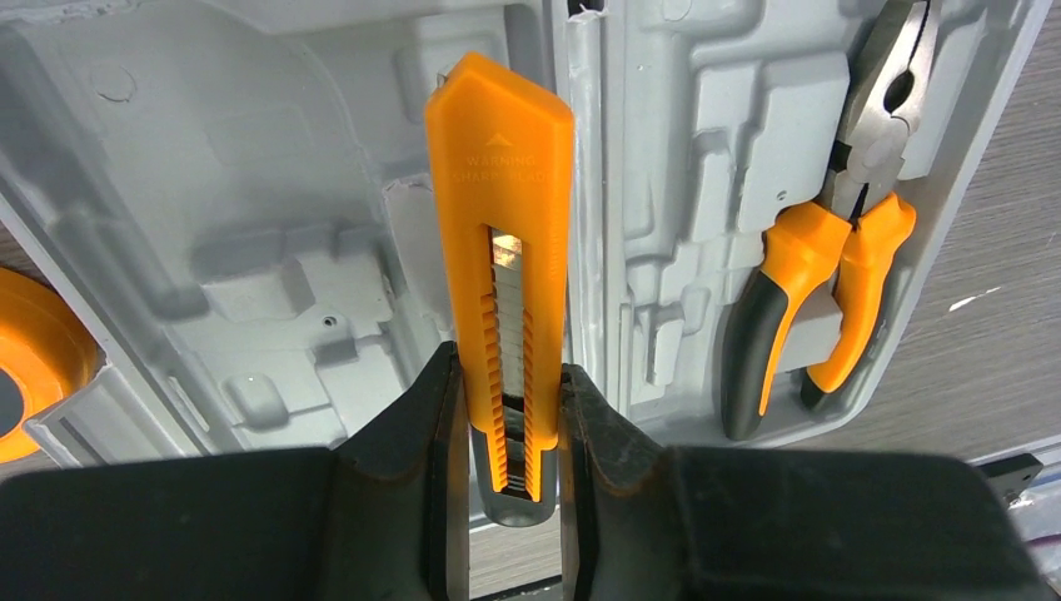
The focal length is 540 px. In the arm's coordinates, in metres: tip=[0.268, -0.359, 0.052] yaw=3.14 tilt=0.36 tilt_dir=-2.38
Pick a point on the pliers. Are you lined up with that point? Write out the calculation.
Pliers: pixel (845, 231)
Spot straight below the gripper: (518, 368)
Offset right in the image ≈ 0.108 m
Offset up in the image ≈ 0.023 m
Image right, in the arm's axes = (cos(yaw), sin(yaw)) = (cos(3.14), sin(3.14)) = (-1.000, 0.002)
Image up, in the arm's axes = (-sin(yaw), cos(yaw)) = (-0.002, -1.000)
Move = offset right × image right + offset up × image up = 0.108 × (-1.000, 0.002) + 0.023 × (-0.002, -1.000) = (-0.108, -0.023) m
Goal = tip + move = (0.268, -0.359) + (-0.108, -0.023) = (0.160, -0.382) m
Length of the move = √((-0.108)² + (-0.023)²) = 0.110 m
Lined up (within 0.02 m)? 0.110 ≥ 0.02, so no
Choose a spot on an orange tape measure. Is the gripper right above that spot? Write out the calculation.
Orange tape measure: pixel (45, 341)
Spot straight below the gripper: (518, 368)
Offset right in the image ≈ -0.115 m
Offset up in the image ≈ 0.017 m
Image right, in the arm's axes = (cos(yaw), sin(yaw)) = (cos(3.14), sin(3.14)) = (-1.000, 0.002)
Image up, in the arm's axes = (-sin(yaw), cos(yaw)) = (-0.002, -1.000)
Move = offset right × image right + offset up × image up = -0.115 × (-1.000, 0.002) + 0.017 × (-0.002, -1.000) = (0.115, -0.017) m
Goal = tip + move = (0.268, -0.359) + (0.115, -0.017) = (0.383, -0.376) m
Length of the move = √(0.115² + (-0.017)²) = 0.116 m
Lined up (within 0.02 m)? 0.116 ≥ 0.02, so no
